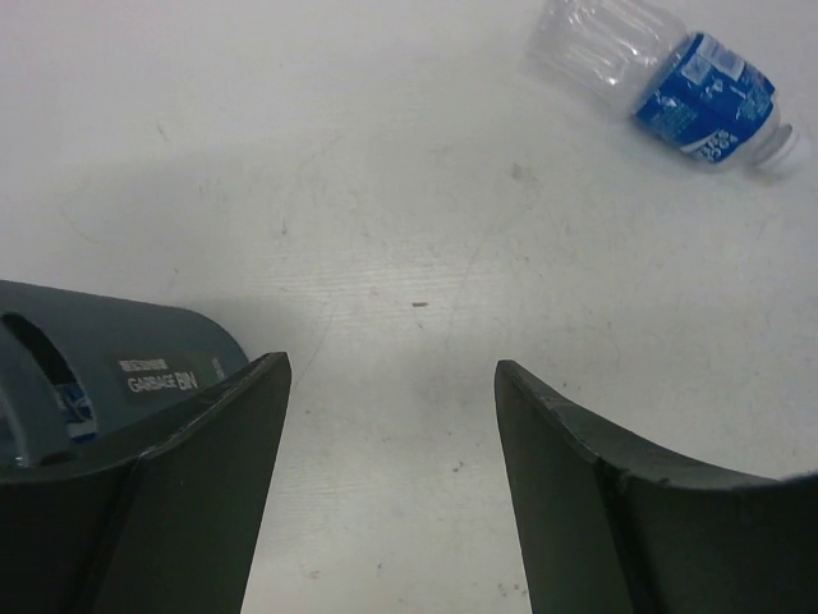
Would pulling the white cap seen at (794, 152) to the left bring it closer to the centre of the photo?
yes

Is the white cap seen at (794, 152) neither left of the centre nor in the exact middle of the photo?
yes

Would the dark bin seen at (92, 365) get closer to the centre if the camera's view shifted right?
no

